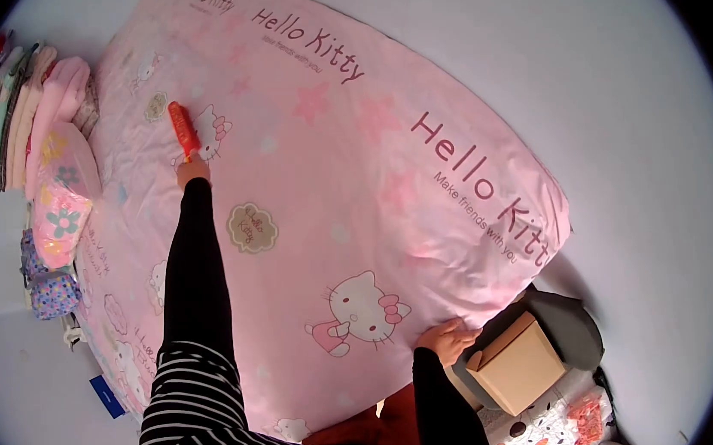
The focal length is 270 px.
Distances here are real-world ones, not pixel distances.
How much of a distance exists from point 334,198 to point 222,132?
1.126ft

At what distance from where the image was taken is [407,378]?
530mm

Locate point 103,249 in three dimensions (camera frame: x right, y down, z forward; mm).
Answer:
(-1043, 92, 711)

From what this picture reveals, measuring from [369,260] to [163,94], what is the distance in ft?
2.725

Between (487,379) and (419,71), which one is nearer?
(419,71)

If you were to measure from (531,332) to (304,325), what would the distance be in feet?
2.214

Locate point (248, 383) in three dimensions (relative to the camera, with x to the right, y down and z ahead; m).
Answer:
(-0.291, 0.439, 0.579)

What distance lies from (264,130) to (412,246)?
0.429m

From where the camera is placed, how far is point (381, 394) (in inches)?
21.21

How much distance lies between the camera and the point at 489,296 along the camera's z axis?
0.500m

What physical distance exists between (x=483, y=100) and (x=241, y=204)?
57.9 centimetres

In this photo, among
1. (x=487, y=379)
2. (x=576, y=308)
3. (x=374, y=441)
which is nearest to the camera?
(x=374, y=441)

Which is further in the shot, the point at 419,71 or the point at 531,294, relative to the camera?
the point at 531,294

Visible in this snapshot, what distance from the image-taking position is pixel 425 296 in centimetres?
52.4

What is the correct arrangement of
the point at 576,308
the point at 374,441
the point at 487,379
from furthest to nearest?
the point at 487,379 → the point at 576,308 → the point at 374,441

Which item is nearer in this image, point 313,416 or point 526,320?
point 313,416

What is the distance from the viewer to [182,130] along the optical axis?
52.7 centimetres

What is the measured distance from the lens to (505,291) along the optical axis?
0.493 metres

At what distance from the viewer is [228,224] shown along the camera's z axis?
0.585 metres

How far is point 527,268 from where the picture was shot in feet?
1.570

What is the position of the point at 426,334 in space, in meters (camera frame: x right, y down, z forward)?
(0.153, 0.237, 0.516)

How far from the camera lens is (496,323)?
2.513ft

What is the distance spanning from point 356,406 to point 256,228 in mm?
504
